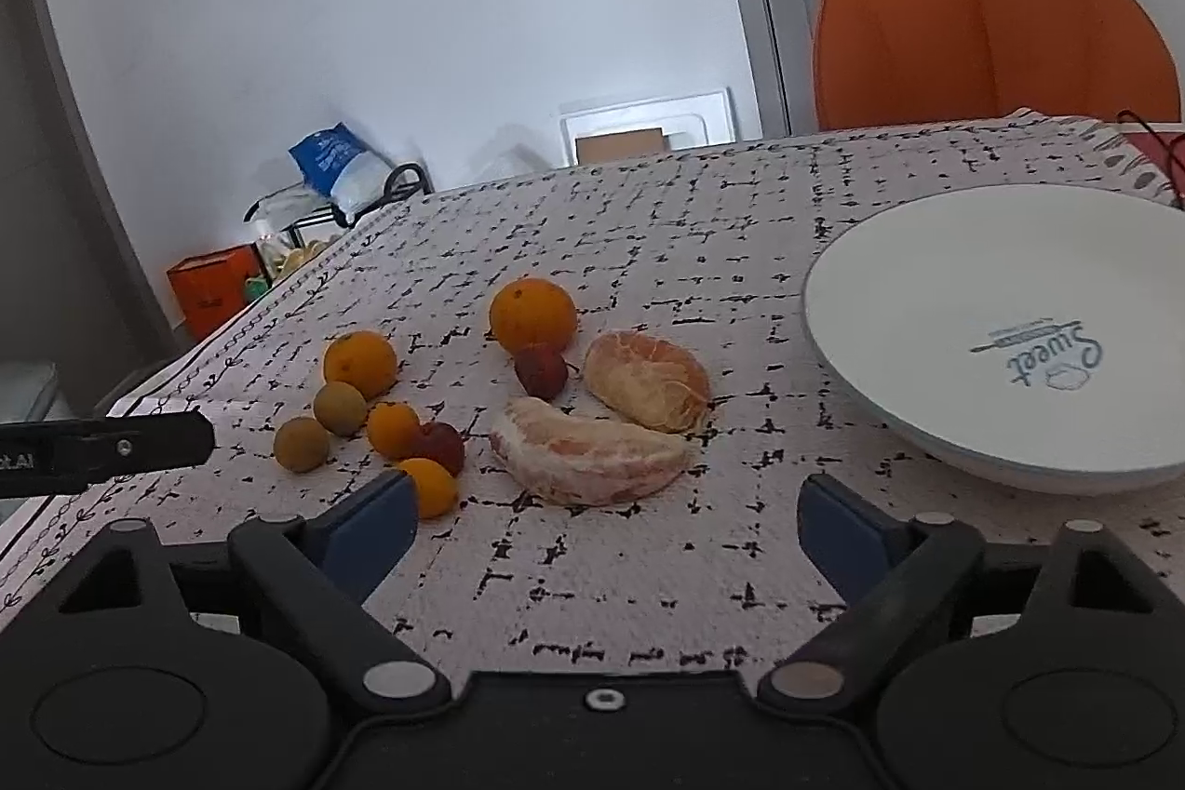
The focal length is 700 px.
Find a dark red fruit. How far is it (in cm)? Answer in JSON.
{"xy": [541, 368], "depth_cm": 30.1}
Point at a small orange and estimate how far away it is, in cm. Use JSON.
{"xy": [531, 310], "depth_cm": 33.0}
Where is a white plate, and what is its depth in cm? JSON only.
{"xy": [1058, 340], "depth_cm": 24.1}
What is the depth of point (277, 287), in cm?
54.4
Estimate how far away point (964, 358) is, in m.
0.25
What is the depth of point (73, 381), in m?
2.07
